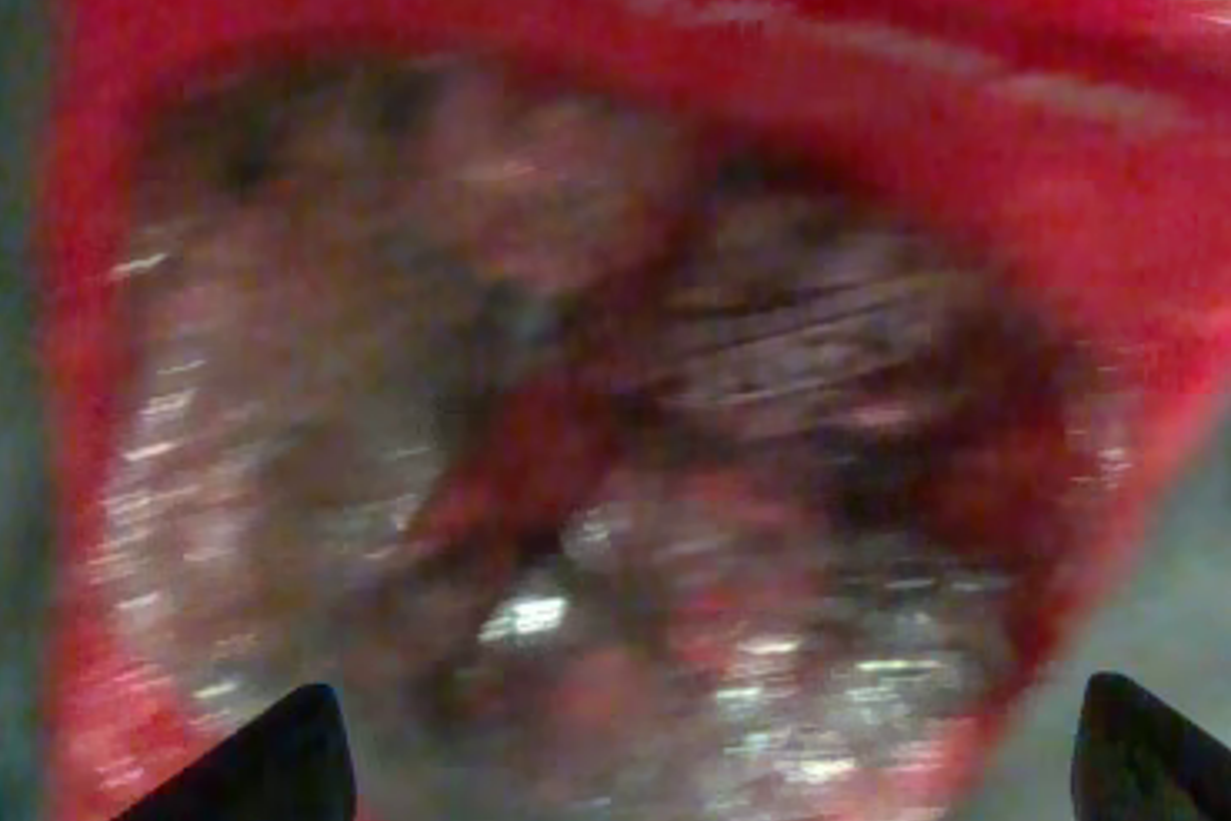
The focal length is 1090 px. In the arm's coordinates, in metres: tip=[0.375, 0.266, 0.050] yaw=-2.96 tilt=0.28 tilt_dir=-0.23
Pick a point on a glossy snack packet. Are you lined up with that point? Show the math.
Glossy snack packet: at (685, 248)
Spot straight below the gripper: (779, 576)
Offset right in the image ≈ -0.006 m
Offset up in the image ≈ 0.042 m
Image right, in the arm's axes = (cos(yaw), sin(yaw)) = (cos(-2.96), sin(-2.96)) = (-0.984, -0.181)
Image up, in the arm's axes = (-sin(yaw), cos(yaw)) = (0.181, -0.984)
Move = offset right × image right + offset up × image up = -0.006 × (-0.984, -0.181) + 0.042 × (0.181, -0.984) = (0.014, -0.040) m
New position = tip + move = (0.375, 0.266) + (0.014, -0.040) = (0.389, 0.226) m
Distance to move = √(0.014² + (-0.040)²) = 0.042 m
Lined up (within 0.02 m)? 0.042 ≥ 0.02, so no
